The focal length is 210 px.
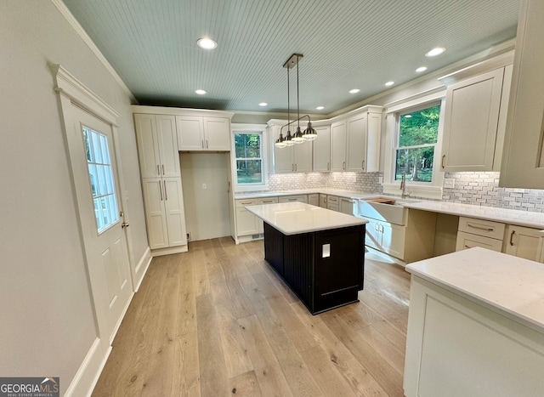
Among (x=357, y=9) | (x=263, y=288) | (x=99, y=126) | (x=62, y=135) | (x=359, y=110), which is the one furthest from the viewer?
(x=359, y=110)

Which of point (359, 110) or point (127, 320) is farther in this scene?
point (359, 110)

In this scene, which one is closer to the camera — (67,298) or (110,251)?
(67,298)

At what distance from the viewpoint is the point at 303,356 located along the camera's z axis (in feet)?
5.40

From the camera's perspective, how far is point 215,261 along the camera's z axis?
347 cm

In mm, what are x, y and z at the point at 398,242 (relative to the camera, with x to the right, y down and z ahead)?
(1783, 624, 2990)

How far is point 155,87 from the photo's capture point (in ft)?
10.2

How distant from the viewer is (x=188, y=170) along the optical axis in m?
4.27

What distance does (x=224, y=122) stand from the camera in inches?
153

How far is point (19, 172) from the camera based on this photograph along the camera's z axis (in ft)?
3.34

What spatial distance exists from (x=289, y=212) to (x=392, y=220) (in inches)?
61.2

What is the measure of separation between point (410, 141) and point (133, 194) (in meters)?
4.26

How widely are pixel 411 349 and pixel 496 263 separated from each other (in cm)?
67

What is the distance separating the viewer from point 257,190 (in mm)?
4758

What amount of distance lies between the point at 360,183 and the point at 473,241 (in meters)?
2.25

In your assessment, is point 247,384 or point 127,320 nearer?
point 247,384

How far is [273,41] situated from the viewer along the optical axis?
2041 mm

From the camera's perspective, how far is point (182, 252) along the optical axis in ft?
12.7

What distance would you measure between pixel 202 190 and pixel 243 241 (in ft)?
4.43

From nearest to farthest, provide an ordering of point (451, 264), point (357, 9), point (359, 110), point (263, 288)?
point (451, 264) → point (357, 9) → point (263, 288) → point (359, 110)

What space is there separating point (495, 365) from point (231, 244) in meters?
3.80

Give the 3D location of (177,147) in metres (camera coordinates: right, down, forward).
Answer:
(-1.63, -0.88, 3.63)

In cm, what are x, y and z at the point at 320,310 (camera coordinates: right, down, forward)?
(50, 115, 216)
